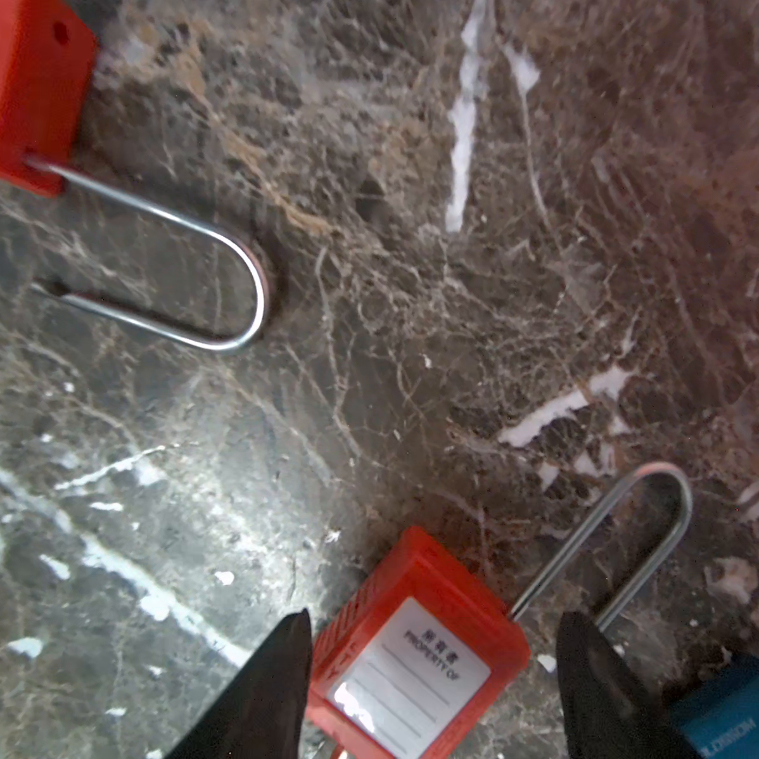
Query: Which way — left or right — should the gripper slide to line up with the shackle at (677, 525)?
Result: right
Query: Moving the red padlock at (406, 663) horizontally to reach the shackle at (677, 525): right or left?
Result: right
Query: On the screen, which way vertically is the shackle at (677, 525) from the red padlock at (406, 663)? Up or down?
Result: up
